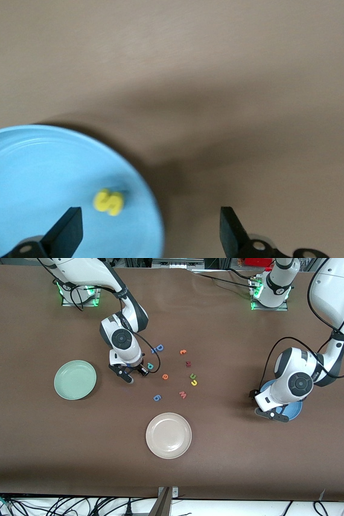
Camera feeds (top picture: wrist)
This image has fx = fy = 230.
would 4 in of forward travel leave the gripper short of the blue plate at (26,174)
No
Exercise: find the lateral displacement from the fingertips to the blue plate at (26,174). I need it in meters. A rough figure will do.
Left 0.12 m
